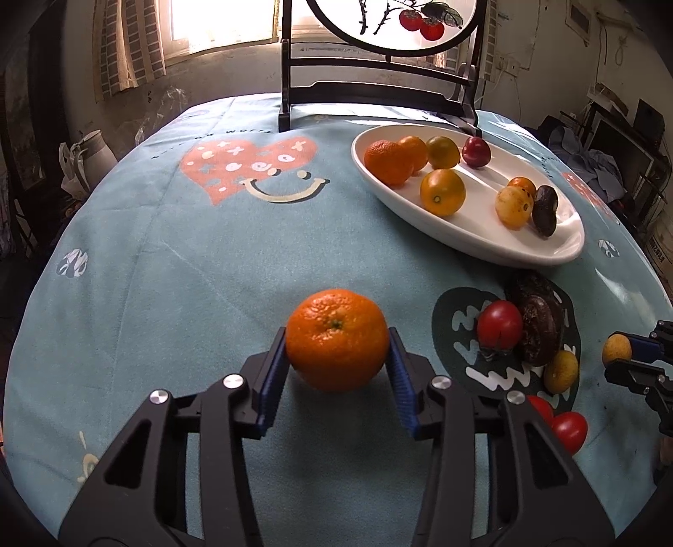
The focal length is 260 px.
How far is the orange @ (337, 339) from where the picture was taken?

Estimated at 9.3 cm.

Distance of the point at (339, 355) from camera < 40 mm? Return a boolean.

False

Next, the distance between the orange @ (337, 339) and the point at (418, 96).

Close to 47.1 cm.

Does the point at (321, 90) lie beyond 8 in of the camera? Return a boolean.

True

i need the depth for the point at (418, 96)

38.3 cm or so.

